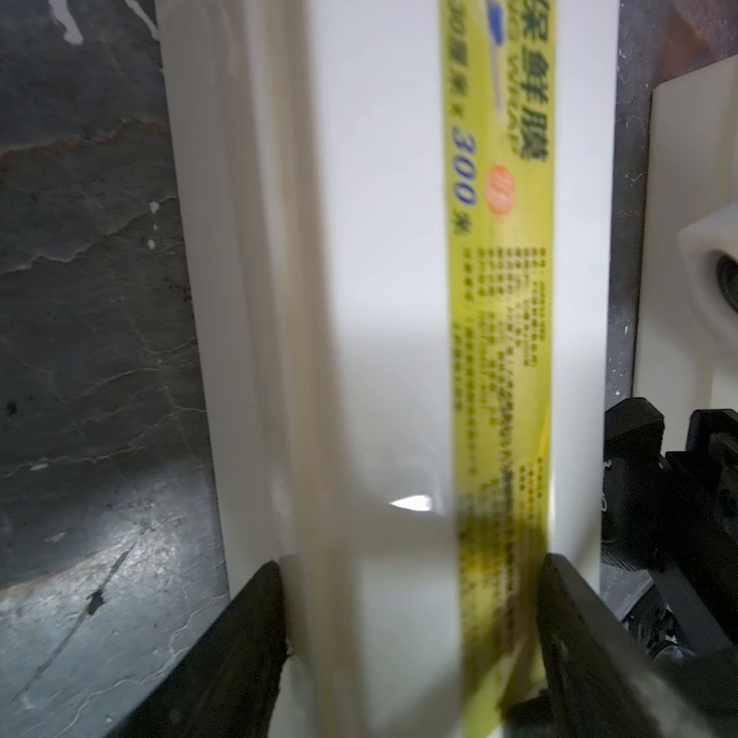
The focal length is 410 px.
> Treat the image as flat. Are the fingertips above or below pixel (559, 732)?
Above.
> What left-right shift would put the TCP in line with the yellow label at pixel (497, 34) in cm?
Right 1.4 centimeters.
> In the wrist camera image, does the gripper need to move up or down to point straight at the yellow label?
Up.
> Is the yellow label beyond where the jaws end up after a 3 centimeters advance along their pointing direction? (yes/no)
No.
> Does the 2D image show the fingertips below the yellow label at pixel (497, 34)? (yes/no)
Yes.
